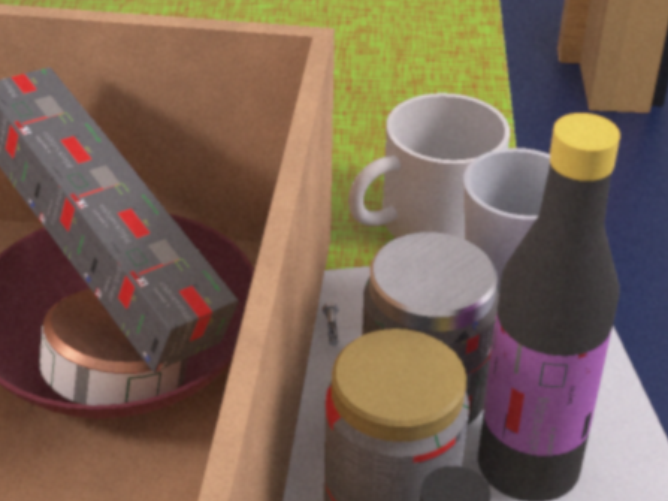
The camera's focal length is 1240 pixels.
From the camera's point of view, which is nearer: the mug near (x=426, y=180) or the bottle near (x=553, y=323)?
the bottle

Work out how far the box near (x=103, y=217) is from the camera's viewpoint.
697 mm

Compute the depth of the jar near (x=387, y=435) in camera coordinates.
583 mm

